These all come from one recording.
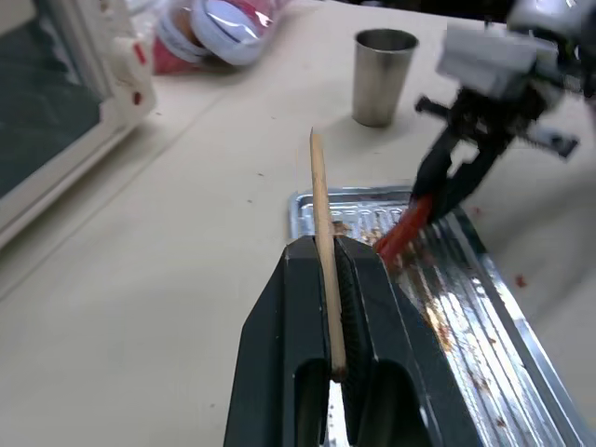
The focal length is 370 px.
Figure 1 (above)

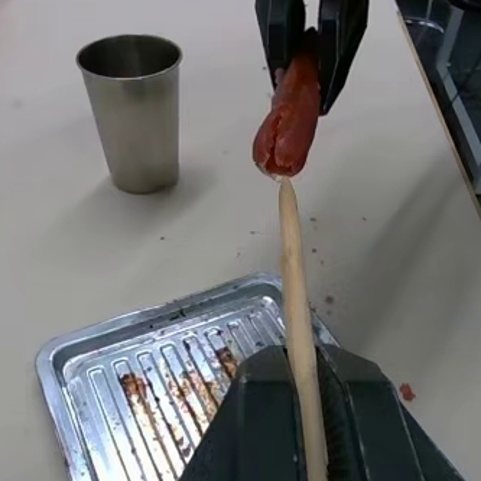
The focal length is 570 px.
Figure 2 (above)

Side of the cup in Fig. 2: left.
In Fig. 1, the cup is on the right.
